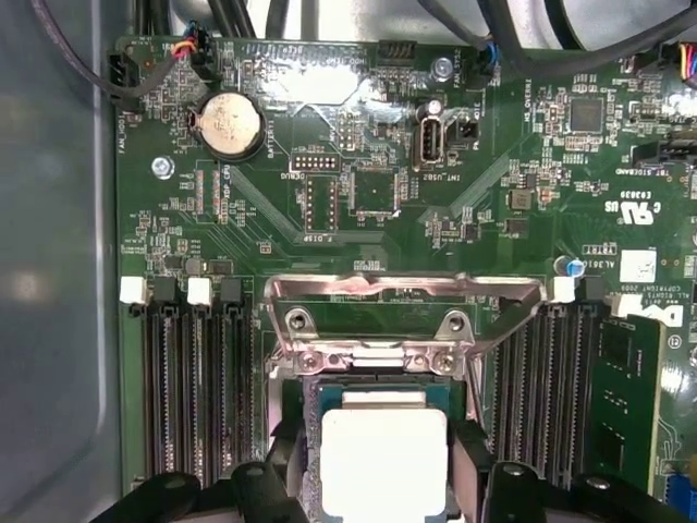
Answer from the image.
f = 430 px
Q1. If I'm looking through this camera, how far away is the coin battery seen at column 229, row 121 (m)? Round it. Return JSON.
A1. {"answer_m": 0.14}

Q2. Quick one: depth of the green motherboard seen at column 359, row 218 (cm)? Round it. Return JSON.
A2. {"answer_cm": 15}

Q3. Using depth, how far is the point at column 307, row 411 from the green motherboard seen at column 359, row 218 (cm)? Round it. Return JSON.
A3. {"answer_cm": 7}

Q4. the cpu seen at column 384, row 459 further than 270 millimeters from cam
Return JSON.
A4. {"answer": false}

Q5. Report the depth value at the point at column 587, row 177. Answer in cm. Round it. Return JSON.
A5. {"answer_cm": 16}

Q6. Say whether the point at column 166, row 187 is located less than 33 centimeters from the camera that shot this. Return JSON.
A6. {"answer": true}

